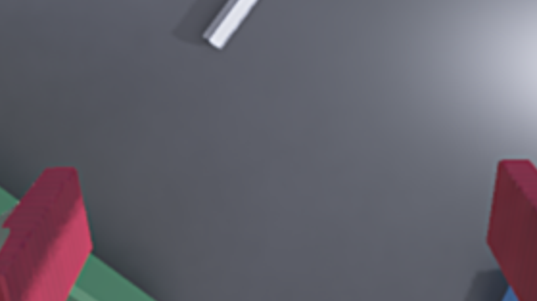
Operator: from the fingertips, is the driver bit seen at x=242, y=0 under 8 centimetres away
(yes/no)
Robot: No.
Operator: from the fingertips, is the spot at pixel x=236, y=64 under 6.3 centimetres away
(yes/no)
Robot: No.
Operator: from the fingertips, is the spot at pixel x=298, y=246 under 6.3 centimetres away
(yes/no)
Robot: No.
